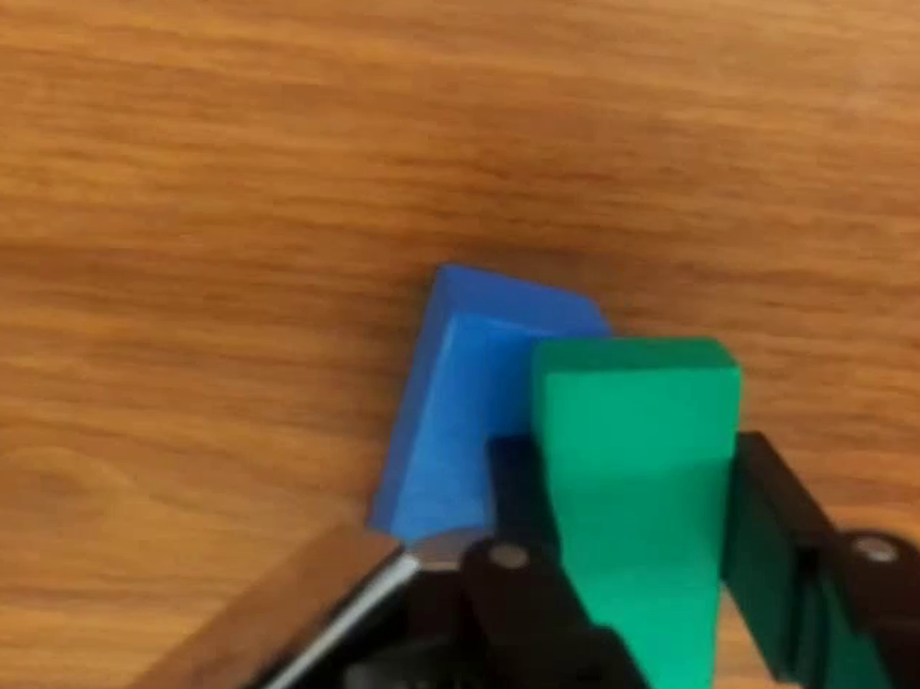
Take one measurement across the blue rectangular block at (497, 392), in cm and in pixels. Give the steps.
Physical size ~ 4.5 cm
Edges: (461, 529), (528, 281)
Size in pixels = sqrt((528 - 461)**2 + (529 - 281)**2) = 257 px
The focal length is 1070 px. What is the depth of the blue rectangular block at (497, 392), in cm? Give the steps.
Distance from the camera = focal length * physical size / size in pixels = 1070 * 4.5 / 257 = 18.7 cm
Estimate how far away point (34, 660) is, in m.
0.23
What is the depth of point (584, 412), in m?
0.16
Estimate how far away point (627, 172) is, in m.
0.20
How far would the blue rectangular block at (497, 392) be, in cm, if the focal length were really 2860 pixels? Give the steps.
Distance from the camera = focal length * physical size / size in pixels = 2860 * 4.5 / 257 = 50.1 cm
